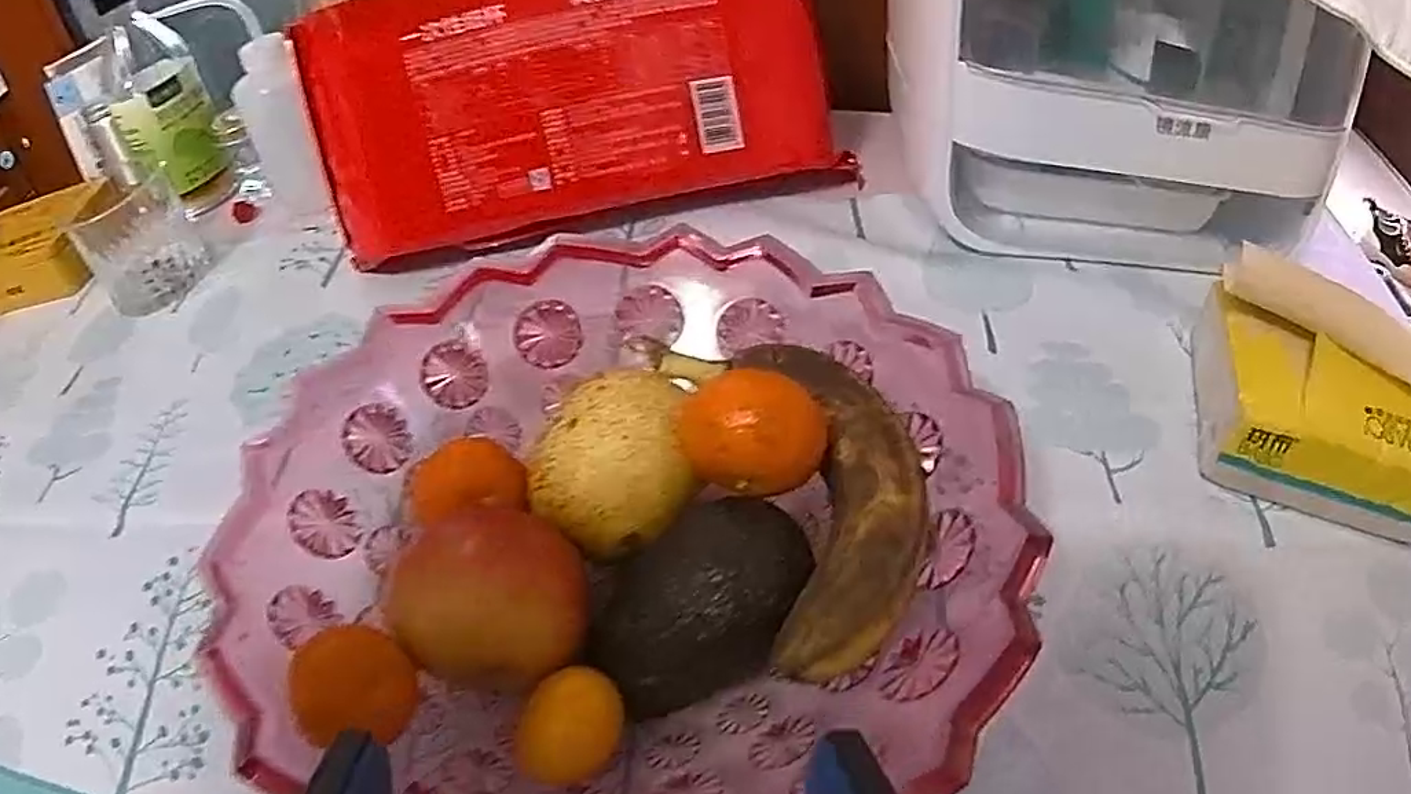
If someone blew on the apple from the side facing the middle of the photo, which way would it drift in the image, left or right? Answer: Left.
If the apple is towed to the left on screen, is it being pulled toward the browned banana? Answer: No.
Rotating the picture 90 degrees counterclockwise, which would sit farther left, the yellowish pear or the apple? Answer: The yellowish pear.
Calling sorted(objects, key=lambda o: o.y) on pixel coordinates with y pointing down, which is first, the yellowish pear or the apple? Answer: The yellowish pear.
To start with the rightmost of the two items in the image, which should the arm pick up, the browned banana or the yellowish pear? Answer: The browned banana.
